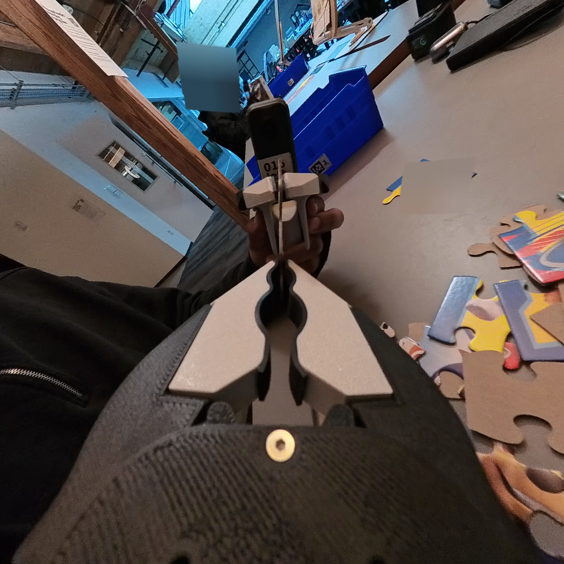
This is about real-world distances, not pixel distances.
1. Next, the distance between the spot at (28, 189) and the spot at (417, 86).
Approximately 4.563 m.
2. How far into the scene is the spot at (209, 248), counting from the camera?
3.755 m, roughly.
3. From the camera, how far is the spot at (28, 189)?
The depth is 3.118 m.
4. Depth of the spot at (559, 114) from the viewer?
That's 0.223 m.
